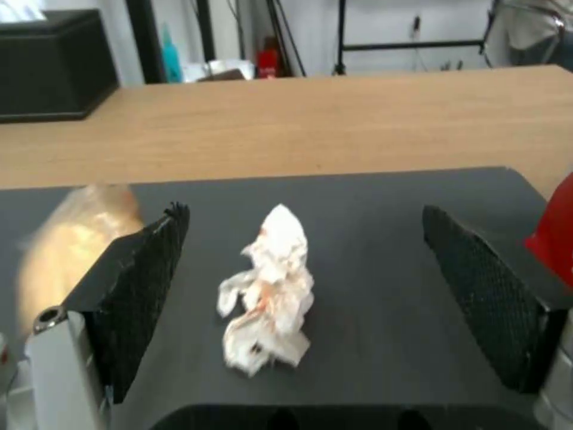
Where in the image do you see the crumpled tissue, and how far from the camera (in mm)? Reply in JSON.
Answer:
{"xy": [269, 286], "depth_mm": 183}

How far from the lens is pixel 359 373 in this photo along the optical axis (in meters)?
0.17

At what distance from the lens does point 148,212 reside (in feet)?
0.88

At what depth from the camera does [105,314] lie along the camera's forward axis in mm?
74

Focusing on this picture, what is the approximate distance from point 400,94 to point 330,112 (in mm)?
125

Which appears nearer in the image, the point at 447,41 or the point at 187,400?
the point at 187,400

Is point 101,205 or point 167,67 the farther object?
point 167,67

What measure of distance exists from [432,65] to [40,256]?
2976mm

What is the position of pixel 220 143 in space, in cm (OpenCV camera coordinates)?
(-8.1, -6.3, 35.3)

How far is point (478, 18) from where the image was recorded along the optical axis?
2.48 m

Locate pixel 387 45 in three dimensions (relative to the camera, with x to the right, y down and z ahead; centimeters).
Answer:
(87.7, -110.1, 254.3)

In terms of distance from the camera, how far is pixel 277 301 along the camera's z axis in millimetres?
180

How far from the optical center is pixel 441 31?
2537mm

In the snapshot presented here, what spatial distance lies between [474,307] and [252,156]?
0.27 meters

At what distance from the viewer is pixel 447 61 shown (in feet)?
8.37

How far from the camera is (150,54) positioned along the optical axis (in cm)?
64.4

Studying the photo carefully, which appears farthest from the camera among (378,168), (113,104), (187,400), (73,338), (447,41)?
(447,41)

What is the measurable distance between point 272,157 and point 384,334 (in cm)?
19.4
